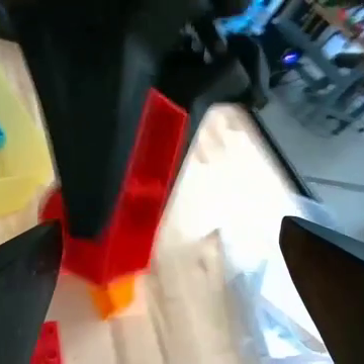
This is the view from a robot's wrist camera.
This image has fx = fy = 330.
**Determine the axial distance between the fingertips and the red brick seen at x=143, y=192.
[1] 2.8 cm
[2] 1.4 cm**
2

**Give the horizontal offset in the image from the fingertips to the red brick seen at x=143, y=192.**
Left by 1.3 cm.

